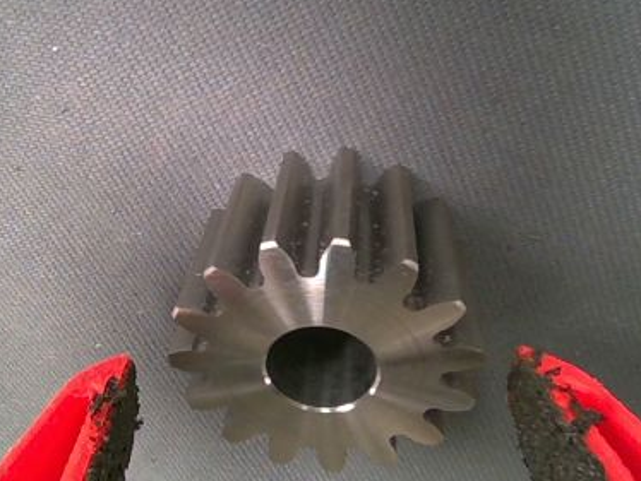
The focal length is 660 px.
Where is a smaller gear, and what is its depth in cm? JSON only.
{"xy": [323, 320], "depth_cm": 8.1}
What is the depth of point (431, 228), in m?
0.091
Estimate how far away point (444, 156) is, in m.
0.095
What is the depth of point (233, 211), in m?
0.093
